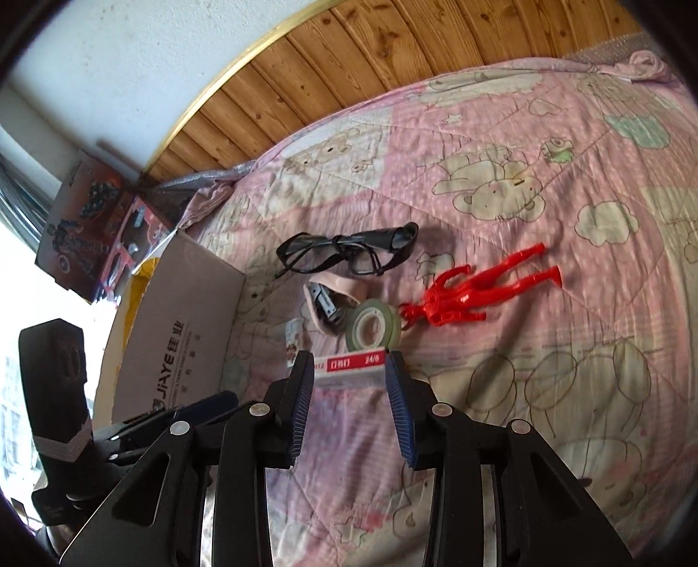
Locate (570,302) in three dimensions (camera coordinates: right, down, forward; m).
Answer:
(0.149, 0.008, 0.132)

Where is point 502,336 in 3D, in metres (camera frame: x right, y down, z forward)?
(0.100, 0.030, 0.149)

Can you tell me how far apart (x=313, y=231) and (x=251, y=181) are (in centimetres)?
32.4

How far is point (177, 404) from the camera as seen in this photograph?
0.233 meters

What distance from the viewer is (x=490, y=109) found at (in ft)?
0.827

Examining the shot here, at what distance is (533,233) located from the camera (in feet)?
0.544

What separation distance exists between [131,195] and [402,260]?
89.1 cm

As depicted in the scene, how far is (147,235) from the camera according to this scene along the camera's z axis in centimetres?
57.3

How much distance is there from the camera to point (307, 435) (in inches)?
7.69

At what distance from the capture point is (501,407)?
132 mm

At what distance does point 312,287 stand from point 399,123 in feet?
0.922

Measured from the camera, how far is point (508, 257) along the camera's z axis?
162 mm

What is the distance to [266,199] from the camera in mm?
436

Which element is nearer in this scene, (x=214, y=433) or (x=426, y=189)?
(x=214, y=433)

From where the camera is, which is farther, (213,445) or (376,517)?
(376,517)

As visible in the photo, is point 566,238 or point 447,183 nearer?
point 566,238

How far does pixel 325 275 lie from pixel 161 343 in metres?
0.191

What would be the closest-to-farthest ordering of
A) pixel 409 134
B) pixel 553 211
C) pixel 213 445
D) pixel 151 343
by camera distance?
pixel 213 445, pixel 553 211, pixel 151 343, pixel 409 134

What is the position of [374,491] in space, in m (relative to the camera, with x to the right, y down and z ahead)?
(0.020, 0.138, 0.146)

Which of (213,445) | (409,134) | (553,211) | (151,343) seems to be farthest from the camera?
(409,134)

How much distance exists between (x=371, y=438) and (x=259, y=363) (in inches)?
5.77

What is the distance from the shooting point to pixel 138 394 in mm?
197

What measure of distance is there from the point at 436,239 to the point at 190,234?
596 mm
